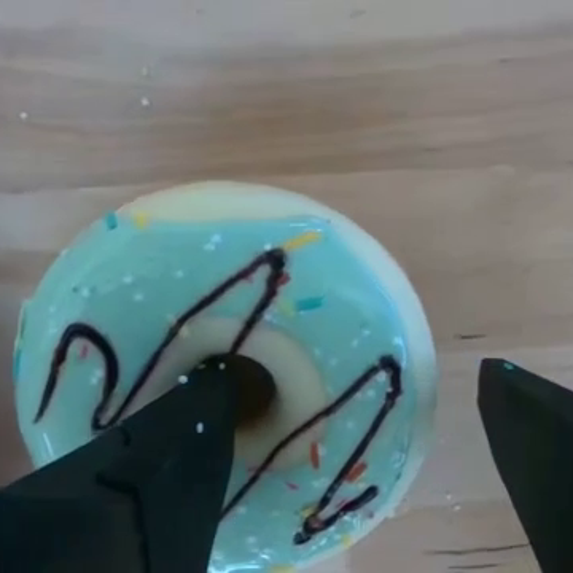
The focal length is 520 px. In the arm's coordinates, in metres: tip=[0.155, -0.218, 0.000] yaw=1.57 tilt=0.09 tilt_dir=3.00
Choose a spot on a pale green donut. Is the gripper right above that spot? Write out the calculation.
Pale green donut: at (333, 327)
Going straight down, the gripper lands at: (357, 379)
Offset right in the picture ≈ -0.006 m
Offset up in the picture ≈ 0.017 m
Picture right, in the arm's axes = (cos(yaw), sin(yaw)) = (cos(1.57), sin(1.57)) = (0.001, 1.000)
Picture up, in the arm's axes = (-sin(yaw), cos(yaw)) = (-1.000, 0.001)
Move = offset right · picture right + offset up · picture up = -0.006 · (0.001, 1.000) + 0.017 · (-1.000, 0.001) = (-0.017, -0.006) m
New position = tip + move = (0.155, -0.218) + (-0.017, -0.006) = (0.138, -0.224) m
Distance to move = √((-0.017)² + (-0.006)²) = 0.018 m
Lined up (within 0.02 m)? 0.018 < 0.02, so yes
